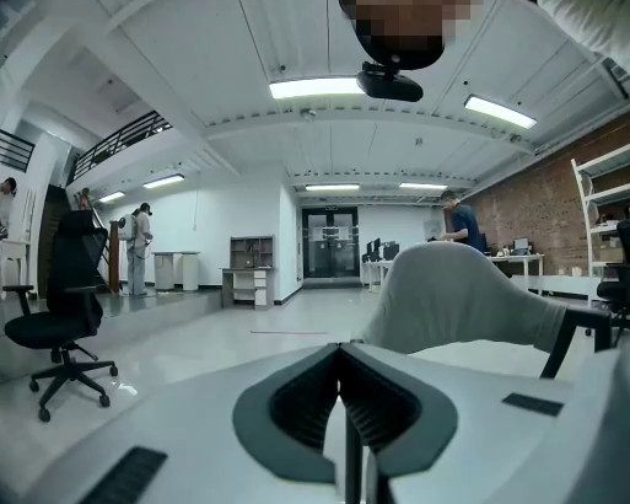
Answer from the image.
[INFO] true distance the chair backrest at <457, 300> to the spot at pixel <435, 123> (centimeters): 294
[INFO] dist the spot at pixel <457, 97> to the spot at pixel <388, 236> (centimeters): 351
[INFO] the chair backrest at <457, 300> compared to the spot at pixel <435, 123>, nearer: chair backrest at <457, 300>
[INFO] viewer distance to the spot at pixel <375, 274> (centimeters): 451
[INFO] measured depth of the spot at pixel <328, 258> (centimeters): 475
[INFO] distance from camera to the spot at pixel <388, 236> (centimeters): 468
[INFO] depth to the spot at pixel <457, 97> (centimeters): 159
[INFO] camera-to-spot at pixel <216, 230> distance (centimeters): 360
